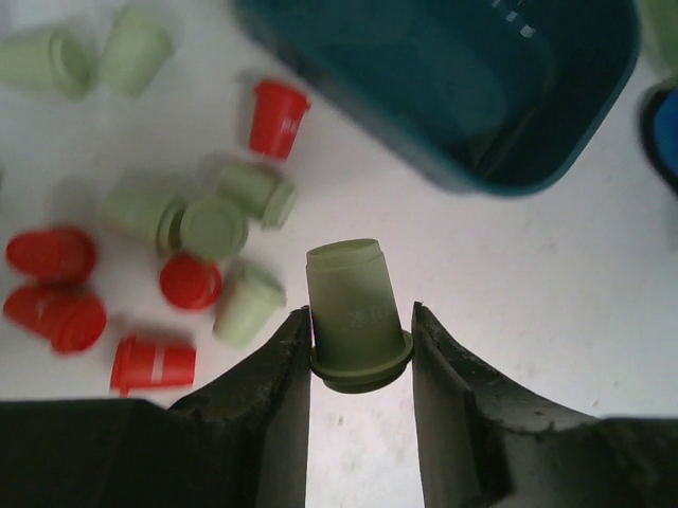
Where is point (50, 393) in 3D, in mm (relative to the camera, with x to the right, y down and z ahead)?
(-174, 83, 247)

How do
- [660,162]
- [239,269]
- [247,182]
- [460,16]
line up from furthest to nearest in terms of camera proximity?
[660,162]
[460,16]
[239,269]
[247,182]

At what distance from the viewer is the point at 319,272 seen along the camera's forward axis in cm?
12.6

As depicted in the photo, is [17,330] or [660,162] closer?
[17,330]

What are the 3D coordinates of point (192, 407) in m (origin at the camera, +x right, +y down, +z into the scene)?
(-0.027, 0.028, 0.075)

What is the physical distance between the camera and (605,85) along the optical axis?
0.826 feet

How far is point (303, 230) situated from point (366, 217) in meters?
0.043

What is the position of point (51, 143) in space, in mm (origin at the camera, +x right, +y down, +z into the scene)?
(-175, -68, 248)

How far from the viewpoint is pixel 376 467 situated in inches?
10.98

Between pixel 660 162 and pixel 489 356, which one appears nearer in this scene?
pixel 489 356

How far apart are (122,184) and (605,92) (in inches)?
11.78

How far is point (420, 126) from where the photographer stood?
0.938 feet

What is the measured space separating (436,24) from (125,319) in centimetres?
28.6

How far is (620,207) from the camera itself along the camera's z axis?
316 mm

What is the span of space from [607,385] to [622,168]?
166 millimetres

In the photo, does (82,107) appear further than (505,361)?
No

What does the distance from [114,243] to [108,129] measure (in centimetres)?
7.1

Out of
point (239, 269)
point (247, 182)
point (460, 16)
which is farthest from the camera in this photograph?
point (460, 16)

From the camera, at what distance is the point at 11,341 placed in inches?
9.60

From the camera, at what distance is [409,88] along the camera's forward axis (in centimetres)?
28.5

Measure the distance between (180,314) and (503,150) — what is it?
24.7cm

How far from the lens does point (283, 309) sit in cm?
27.0

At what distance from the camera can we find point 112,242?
25.3 cm
